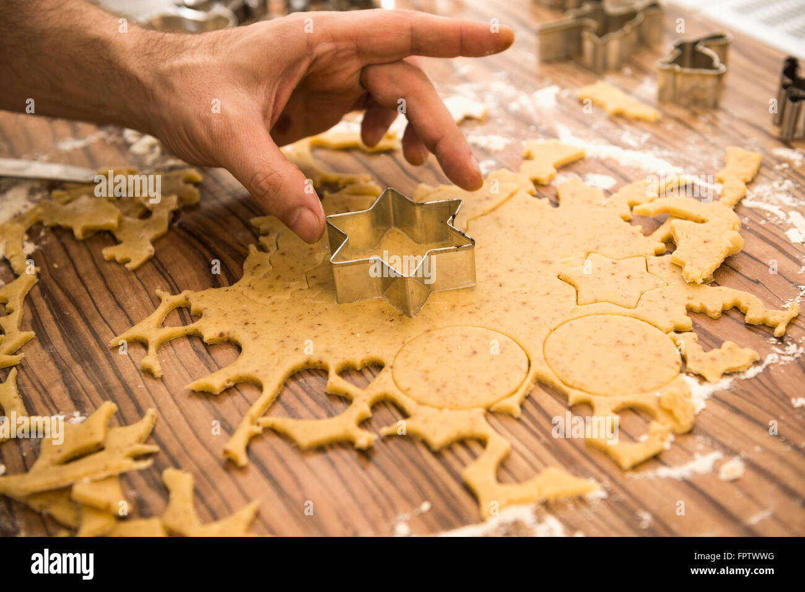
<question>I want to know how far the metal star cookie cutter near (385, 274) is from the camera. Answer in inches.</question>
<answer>approx. 19.4 in</answer>
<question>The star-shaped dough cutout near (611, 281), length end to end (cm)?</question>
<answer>approx. 4.9 cm</answer>
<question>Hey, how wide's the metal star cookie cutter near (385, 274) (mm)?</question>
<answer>approx. 67 mm</answer>
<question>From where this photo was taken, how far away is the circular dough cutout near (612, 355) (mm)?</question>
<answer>approx. 464 mm</answer>
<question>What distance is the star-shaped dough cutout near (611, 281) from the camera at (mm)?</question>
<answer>approx. 499 mm</answer>
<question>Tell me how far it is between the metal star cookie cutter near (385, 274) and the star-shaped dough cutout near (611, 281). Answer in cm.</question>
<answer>approx. 10.5 cm</answer>
